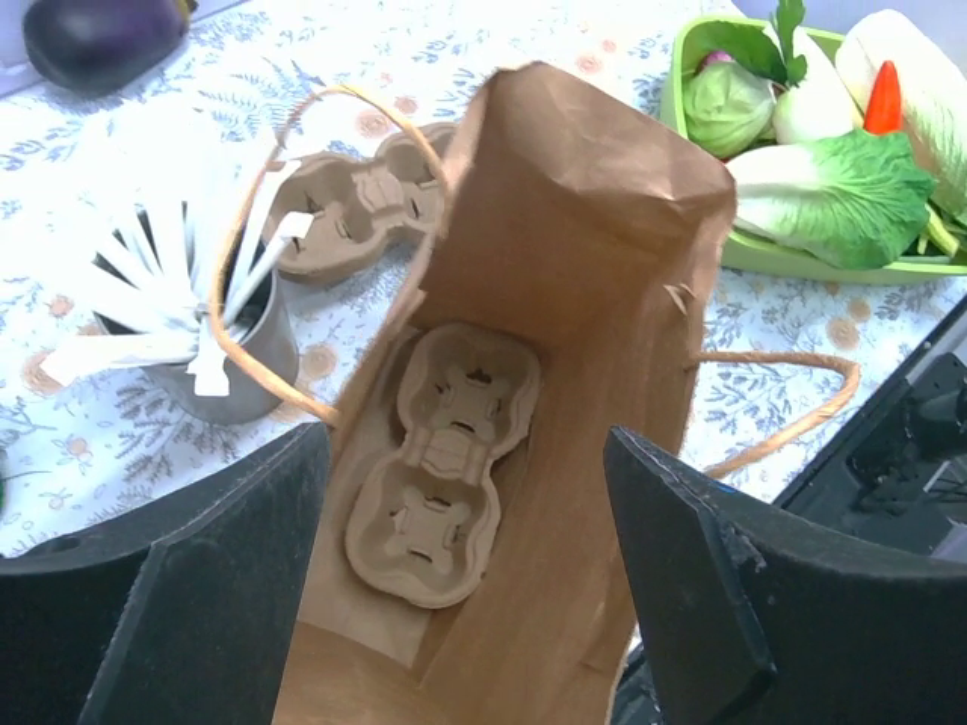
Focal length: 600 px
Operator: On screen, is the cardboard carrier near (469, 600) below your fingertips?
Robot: yes
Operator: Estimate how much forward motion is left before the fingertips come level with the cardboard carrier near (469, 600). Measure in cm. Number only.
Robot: 6.3
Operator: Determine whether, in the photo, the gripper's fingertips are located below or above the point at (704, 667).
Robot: above
